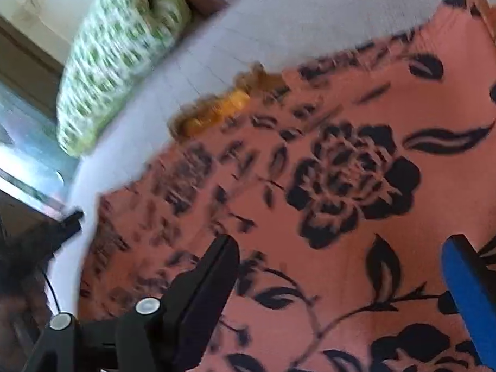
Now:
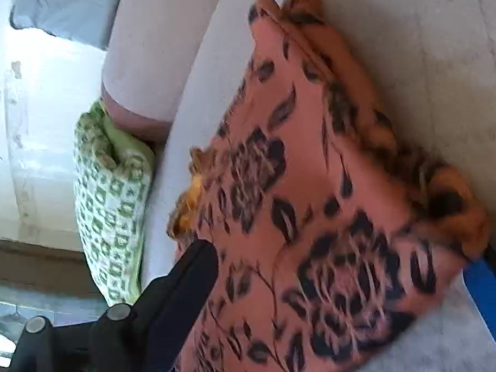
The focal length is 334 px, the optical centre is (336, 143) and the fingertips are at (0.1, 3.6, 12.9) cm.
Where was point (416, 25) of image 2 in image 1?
out of view
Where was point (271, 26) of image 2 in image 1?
[484, 38]
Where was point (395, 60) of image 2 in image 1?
out of view
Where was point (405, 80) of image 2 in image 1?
out of view
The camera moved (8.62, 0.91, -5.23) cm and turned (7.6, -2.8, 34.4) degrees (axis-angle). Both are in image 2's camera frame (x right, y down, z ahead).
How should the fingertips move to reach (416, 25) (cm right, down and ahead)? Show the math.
In image 1: out of view, so can't triangulate
Depth by eye ≈ 15.8 cm
Right of the camera ≈ 4.0 cm
Down from the camera ≈ -5.9 cm
Offset = (right, down, depth) - fingertips = (4.0, -5.9, 15.8) - (0.1, 3.6, 12.9) = (3.9, -9.5, 2.9) cm
Would closing now pinch that exact spot? no
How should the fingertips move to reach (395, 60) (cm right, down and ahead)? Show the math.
In image 1: out of view, so can't triangulate
Depth by eye ≈ 16.9 cm
Right of the camera ≈ 3.1 cm
Down from the camera ≈ -4.4 cm
Offset = (right, down, depth) - fingertips = (3.1, -4.4, 16.9) - (0.1, 3.6, 12.9) = (3.0, -8.0, 4.0) cm
Would closing now pinch that exact spot? no
